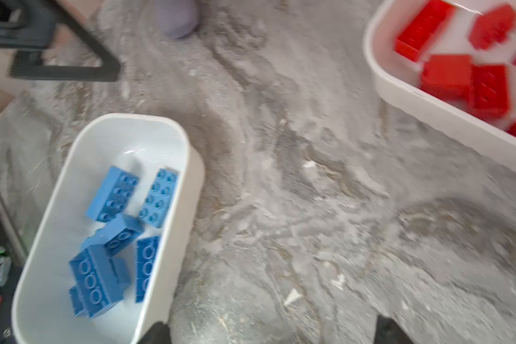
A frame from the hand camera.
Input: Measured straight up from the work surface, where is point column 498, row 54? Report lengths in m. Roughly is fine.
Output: 0.00 m
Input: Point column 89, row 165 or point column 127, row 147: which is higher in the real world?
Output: point column 89, row 165
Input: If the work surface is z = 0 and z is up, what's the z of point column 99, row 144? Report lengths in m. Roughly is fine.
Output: 0.04 m
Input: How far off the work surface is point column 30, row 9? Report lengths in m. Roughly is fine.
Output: 0.26 m
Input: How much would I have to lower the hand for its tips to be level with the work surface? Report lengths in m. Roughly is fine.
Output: 0.23 m
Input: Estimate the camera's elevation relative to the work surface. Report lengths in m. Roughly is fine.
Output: 0.33 m
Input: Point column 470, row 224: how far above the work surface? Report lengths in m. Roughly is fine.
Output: 0.00 m
